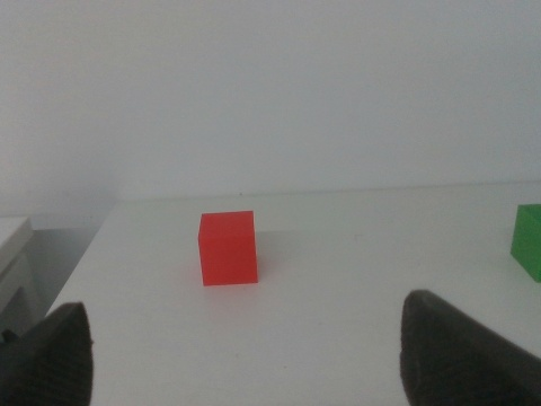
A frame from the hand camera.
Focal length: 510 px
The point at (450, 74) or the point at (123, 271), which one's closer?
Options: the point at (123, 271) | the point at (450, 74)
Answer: the point at (123, 271)
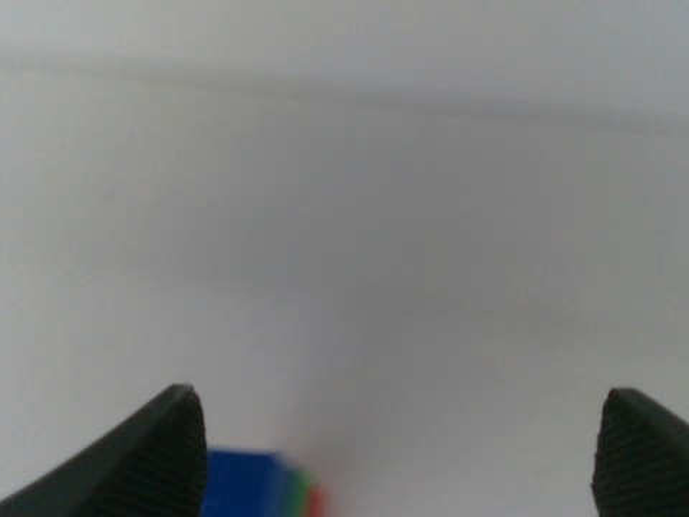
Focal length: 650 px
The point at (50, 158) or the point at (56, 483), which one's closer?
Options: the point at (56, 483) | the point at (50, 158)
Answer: the point at (56, 483)
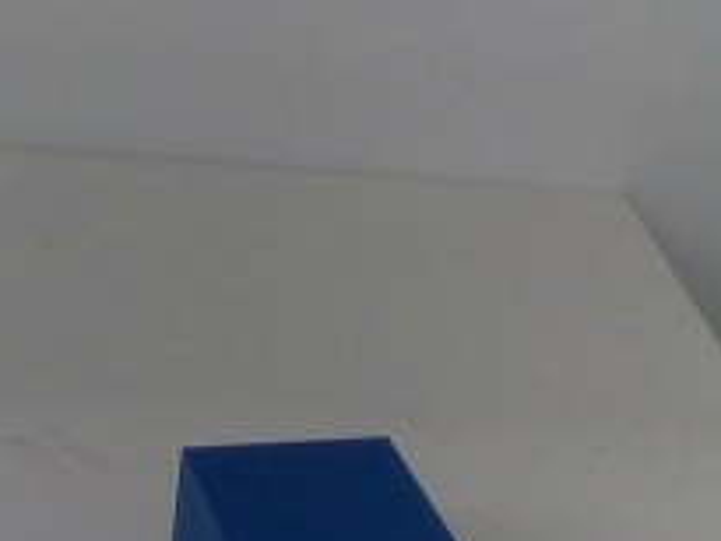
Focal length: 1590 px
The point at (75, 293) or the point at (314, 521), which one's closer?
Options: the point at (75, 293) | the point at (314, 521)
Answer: the point at (314, 521)
